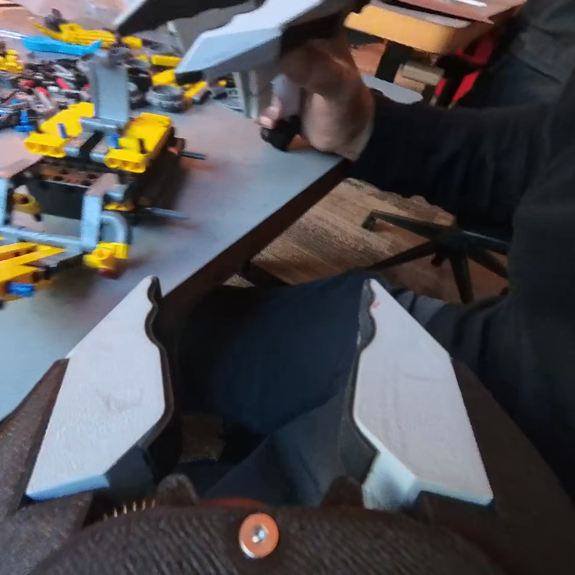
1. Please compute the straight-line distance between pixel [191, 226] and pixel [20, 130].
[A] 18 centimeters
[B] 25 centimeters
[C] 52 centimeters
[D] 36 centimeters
A
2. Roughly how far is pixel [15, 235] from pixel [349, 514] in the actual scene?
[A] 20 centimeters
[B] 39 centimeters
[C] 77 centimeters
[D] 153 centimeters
A
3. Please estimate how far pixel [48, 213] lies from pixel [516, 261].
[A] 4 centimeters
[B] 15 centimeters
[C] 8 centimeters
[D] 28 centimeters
D
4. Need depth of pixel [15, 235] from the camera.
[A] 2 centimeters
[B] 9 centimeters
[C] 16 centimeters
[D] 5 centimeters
C
